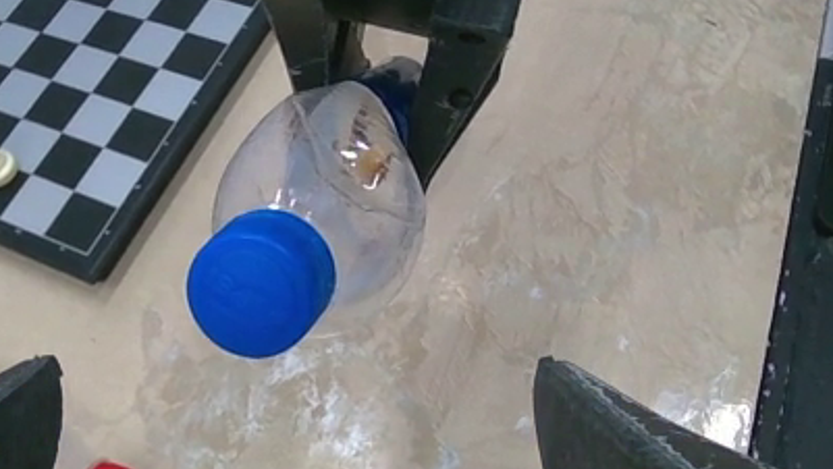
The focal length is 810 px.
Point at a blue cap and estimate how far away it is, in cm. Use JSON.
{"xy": [264, 274], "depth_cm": 19.2}
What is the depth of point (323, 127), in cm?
24.1
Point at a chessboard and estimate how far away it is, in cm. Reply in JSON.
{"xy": [92, 61], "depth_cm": 56.9}
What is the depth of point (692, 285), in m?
0.450
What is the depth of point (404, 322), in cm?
46.2
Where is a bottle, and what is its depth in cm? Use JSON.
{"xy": [318, 198], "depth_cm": 23.2}
